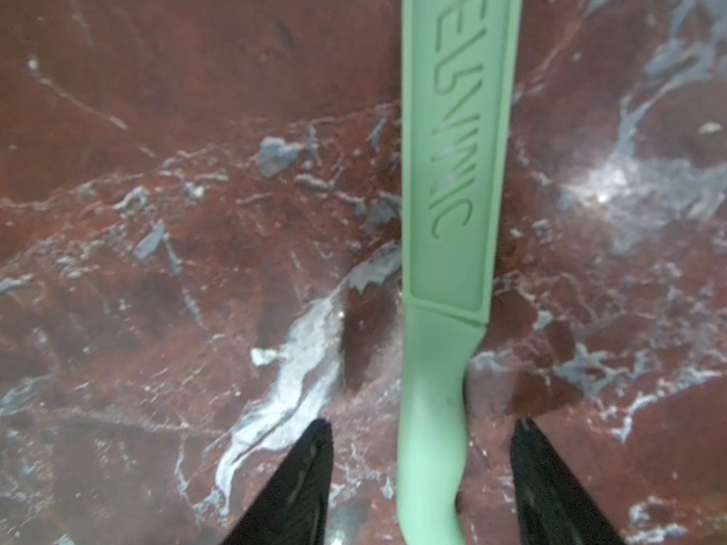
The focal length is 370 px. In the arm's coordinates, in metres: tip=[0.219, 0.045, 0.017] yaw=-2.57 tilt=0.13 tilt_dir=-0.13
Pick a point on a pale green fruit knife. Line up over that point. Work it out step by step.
Pale green fruit knife: at (450, 187)
Spot straight below the gripper: (421, 436)
Error right in the picture: about 0.005 m
Error up in the picture: about 0.062 m
Picture right, in the arm's axes = (cos(yaw), sin(yaw)) = (cos(-2.57), sin(-2.57)) = (-0.841, -0.541)
Picture up, in the arm's axes = (-sin(yaw), cos(yaw)) = (0.541, -0.841)
Move = error right * picture right + error up * picture up = 0.005 * (-0.841, -0.541) + 0.062 * (0.541, -0.841) = (0.029, -0.055) m
New position = tip + move = (0.219, 0.045) + (0.029, -0.055) = (0.248, -0.010) m
Length of the move = sqrt(0.029^2 + (-0.055)^2) = 0.062 m
Already lined up (within 0.02 m)? 0.062 >= 0.02, so no
